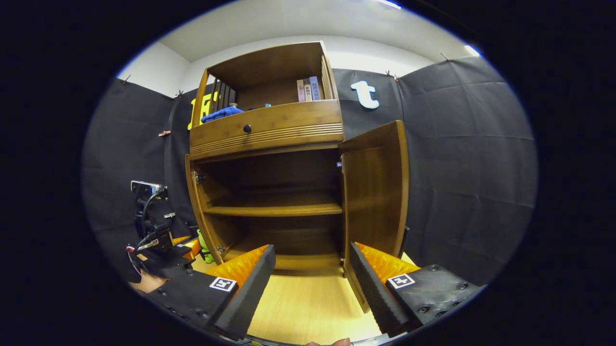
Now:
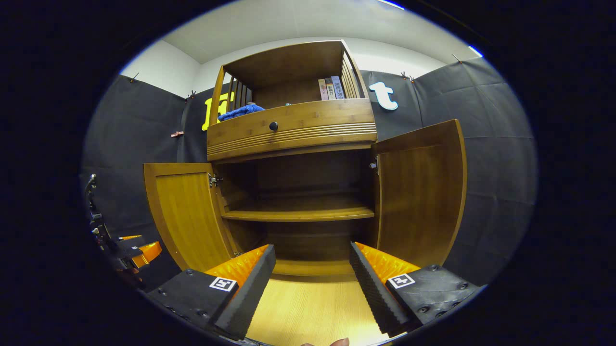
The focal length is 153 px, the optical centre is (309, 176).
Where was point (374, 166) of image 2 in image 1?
[340, 165]
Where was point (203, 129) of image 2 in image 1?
[188, 128]
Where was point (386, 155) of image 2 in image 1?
[348, 155]
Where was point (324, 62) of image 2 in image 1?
[303, 63]
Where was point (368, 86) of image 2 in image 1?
[350, 85]
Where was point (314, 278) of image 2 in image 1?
[293, 271]
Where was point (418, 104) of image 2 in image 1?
[401, 102]
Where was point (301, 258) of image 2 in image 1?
[280, 252]
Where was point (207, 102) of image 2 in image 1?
[192, 102]
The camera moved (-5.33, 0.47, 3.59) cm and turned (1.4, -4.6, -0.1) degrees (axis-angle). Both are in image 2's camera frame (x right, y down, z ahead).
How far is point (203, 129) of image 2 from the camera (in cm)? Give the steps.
Same point in image 1: (188, 128)
Lens distortion: too large to triangulate
Depth by eye ≈ 83.7 cm
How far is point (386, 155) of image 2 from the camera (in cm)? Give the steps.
Same point in image 1: (348, 155)
Lens distortion: too large to triangulate
Depth by eye ≈ 32.3 cm
